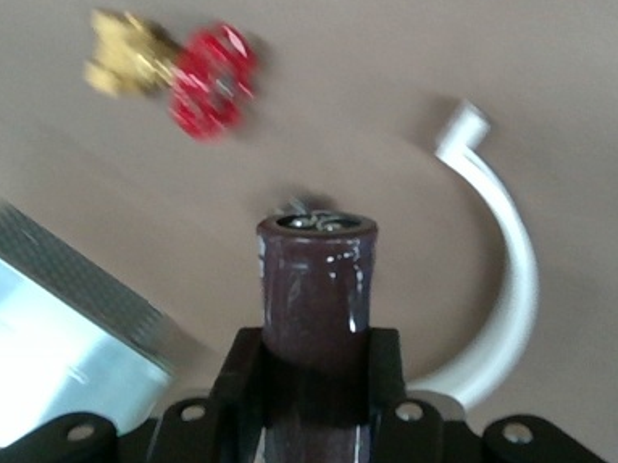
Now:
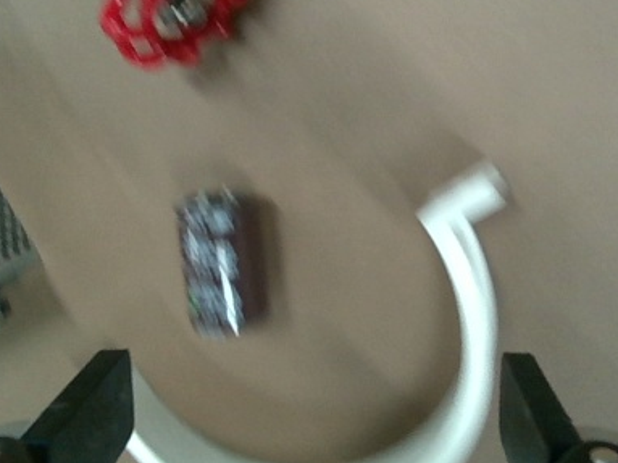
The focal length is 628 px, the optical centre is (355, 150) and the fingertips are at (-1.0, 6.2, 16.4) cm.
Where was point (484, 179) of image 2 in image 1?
[470, 114]
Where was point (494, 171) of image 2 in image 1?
[473, 107]
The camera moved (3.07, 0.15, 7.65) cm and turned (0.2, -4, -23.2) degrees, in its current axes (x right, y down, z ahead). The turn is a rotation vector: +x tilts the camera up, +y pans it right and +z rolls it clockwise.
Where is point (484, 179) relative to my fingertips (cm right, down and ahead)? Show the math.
Same point in image 1: (470, 114)
Lens distortion: small
Corrected for the turn = (470, 114) rotated by (-0.2, 4, 23.2) degrees = (519, 173)
Parallax in x = 519 - 484 = 35 px
Pixels from centre = 519 - 355 = 164 px
Depth = (focal length * move right - pixels from centre * move ahead) / parallax = (628 * 3.07 - 164 * 7.65) / 35 = (1927.96 - 1254.6) / 35 = 673.36 / 35 = 19.2 cm
Right of the camera = (x - centre x) * depth / focal length = (484 - 355) * 19.2 / 628 = 3.9 cm
Down from the camera = (y - centre y) * depth / focal length = (179 - 150) * 19.2 / 628 = 0.9 cm
From the fingertips = (right, down, depth) - fingertips = (3.9, 0.9, 19.2) - (-1.0, 6.2, 16.4) = (4.9, -5.3, 2.8) cm
Between the fingers? no
